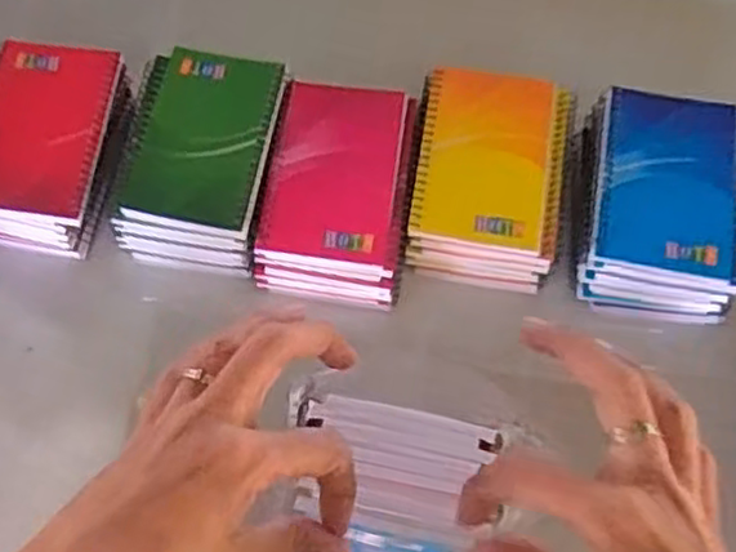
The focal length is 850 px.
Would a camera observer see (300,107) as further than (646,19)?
No

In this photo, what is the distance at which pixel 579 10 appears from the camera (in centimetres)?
68.2

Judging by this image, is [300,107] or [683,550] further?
[300,107]

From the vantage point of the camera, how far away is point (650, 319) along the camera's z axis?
22.77 inches

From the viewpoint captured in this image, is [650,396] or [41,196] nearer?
[650,396]

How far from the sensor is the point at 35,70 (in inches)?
21.47

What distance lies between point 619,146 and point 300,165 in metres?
0.205

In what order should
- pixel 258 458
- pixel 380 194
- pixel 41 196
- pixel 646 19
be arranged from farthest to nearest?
pixel 646 19 → pixel 380 194 → pixel 41 196 → pixel 258 458

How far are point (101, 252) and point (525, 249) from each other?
0.899 ft

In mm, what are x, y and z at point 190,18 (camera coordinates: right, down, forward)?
(-135, -194, 643)

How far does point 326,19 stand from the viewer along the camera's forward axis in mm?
678

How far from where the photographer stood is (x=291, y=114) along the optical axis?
1.856 feet

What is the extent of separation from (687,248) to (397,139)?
0.613 ft

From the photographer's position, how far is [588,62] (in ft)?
2.168

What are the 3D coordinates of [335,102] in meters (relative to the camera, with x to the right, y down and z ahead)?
(-0.023, -0.114, 0.572)

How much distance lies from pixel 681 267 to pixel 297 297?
23.4 cm

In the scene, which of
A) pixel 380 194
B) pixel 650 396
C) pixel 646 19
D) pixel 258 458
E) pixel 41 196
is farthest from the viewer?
pixel 646 19

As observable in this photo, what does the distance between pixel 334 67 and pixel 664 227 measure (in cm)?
26.4

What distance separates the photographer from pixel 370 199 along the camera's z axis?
0.544 m

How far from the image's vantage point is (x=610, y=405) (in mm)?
336

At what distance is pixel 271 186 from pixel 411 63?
0.188 metres

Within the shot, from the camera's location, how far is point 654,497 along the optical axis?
32.3 cm

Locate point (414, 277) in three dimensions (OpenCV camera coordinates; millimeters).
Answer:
(29, 2, 569)
